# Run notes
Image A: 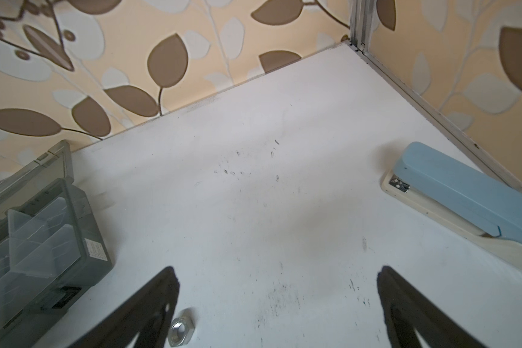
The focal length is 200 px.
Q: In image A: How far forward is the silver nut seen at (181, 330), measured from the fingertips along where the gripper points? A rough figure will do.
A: 63 mm
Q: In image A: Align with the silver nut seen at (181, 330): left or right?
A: left
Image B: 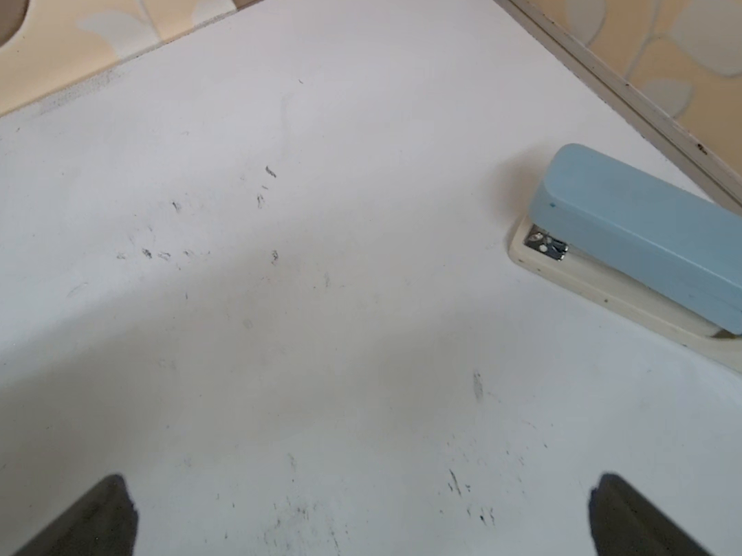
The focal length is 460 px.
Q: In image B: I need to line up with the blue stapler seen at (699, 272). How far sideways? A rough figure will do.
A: 143 mm right
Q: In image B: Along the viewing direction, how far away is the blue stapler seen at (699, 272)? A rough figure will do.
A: 195 mm
